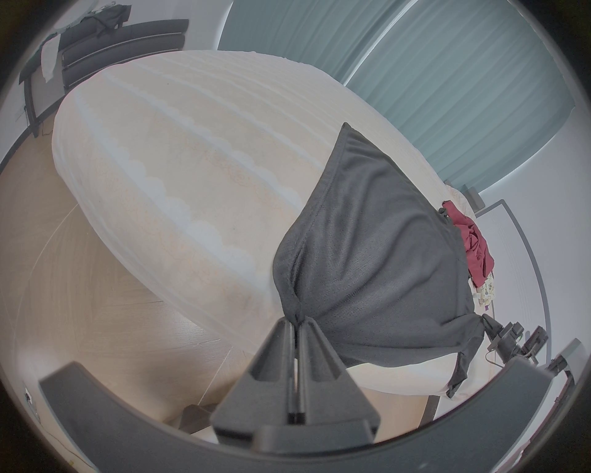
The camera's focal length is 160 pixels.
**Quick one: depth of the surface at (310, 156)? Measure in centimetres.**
19.3 centimetres

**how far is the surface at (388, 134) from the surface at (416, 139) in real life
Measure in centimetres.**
104.7 centimetres

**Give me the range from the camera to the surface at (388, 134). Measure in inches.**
23.3 inches

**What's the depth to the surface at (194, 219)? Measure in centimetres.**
10.1 centimetres

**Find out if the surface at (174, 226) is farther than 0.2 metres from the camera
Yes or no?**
no

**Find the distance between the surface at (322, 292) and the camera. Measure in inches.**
4.6 inches

